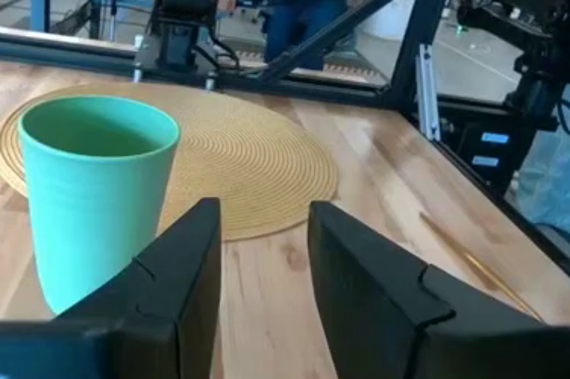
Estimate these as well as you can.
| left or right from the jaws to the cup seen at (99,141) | left |
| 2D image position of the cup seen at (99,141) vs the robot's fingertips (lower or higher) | higher |
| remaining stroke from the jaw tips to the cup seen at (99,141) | 21 cm |
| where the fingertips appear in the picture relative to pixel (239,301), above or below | above |
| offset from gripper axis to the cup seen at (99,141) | left 10 cm and down 6 cm |
